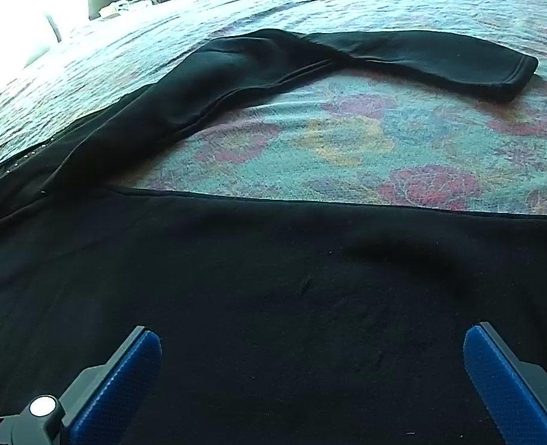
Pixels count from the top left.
What's the distance to the spot at pixel column 139, row 352 from the camera position? I need it in mm. No need to be exact. Format: JSON
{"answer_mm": 98}
The spot at pixel column 188, row 198 vs the spot at pixel column 76, row 285, which is nearer the lens? Format: JSON
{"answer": "spot at pixel column 76, row 285"}
Determine the distance from the spot at pixel column 76, row 285 to the spot at pixel column 139, row 352. I need it in mm. No need to be exact. Format: JSON
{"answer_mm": 164}
